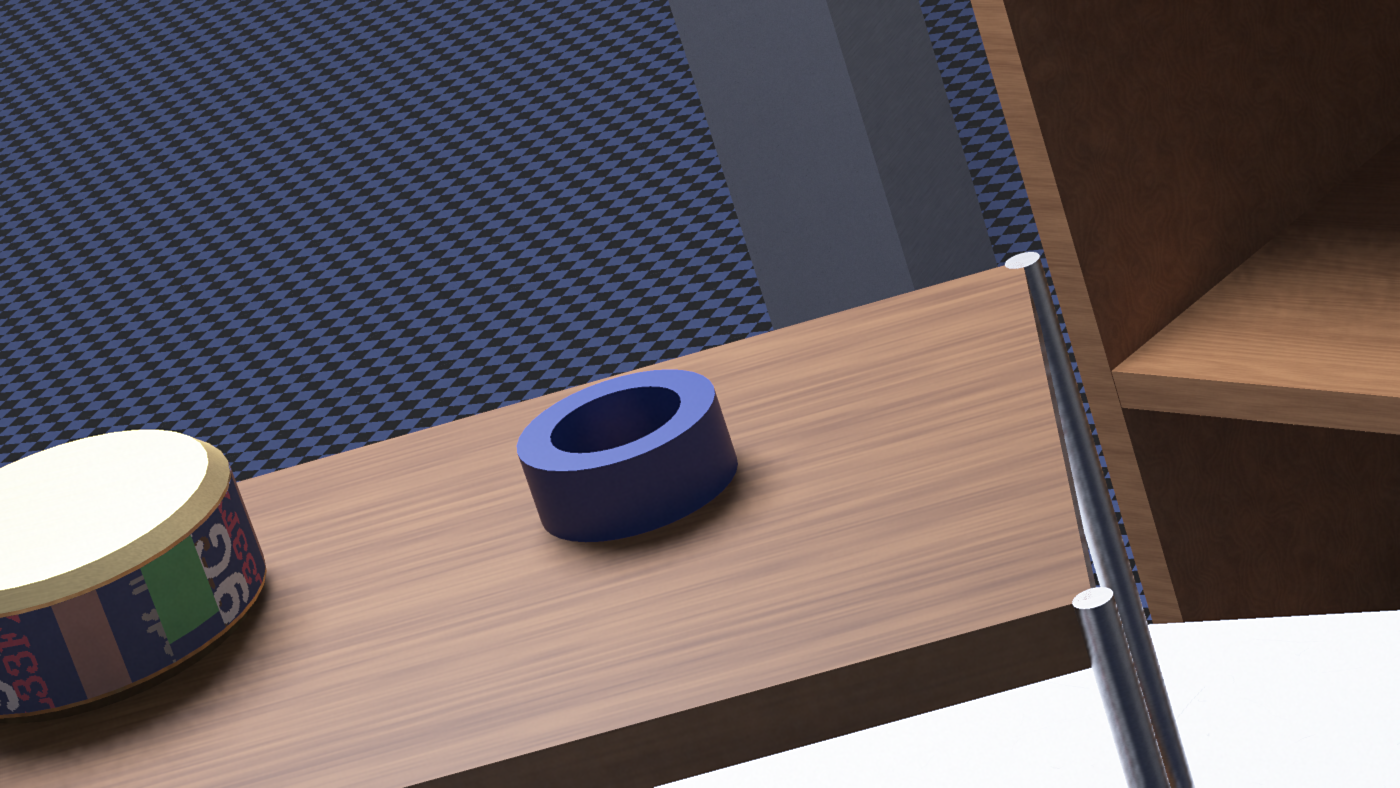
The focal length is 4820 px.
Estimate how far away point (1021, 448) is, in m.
1.093
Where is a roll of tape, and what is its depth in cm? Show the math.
Position in the image: (627, 455)
Opposite edges: (530, 488), (725, 423)
Size in pixels = sqrt((725 - 530)**2 + (488 - 423)**2) = 206 px
Actual size ~ 4.8 cm
Distance from the camera = focal length * actual size / size in pixels = 4820 * 4.8 / 206 = 112.3 cm
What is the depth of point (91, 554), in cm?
110.5
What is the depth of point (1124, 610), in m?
1.224
